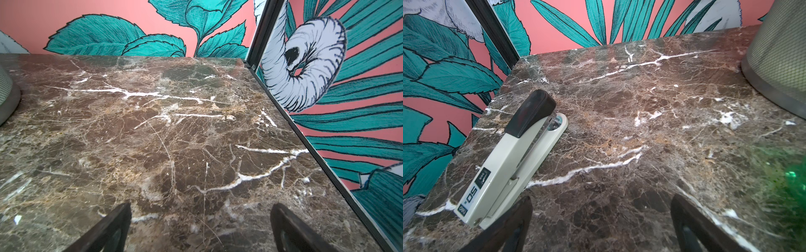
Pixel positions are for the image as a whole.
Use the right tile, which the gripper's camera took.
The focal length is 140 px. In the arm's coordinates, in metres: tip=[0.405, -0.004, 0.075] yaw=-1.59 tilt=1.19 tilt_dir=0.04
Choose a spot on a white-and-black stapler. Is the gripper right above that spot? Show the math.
White-and-black stapler: pixel (516, 157)
Spot straight below the gripper: (608, 220)
Offset right in the picture ≈ -0.096 m
Offset up in the picture ≈ 0.054 m
Picture right, in the arm's axes = (cos(yaw), sin(yaw)) = (cos(-1.59), sin(-1.59)) = (-0.019, -1.000)
Picture up, in the arm's axes = (-sin(yaw), cos(yaw)) = (1.000, -0.019)
Move = offset right × picture right + offset up × picture up = -0.096 × (-0.019, -1.000) + 0.054 × (1.000, -0.019) = (0.056, 0.095) m
Goal = tip + move = (0.405, -0.004) + (0.056, 0.095) = (0.461, 0.091) m
Length of the move = √(0.056² + 0.095²) = 0.110 m
Lined up (within 0.02 m)? 0.110 ≥ 0.02, so no
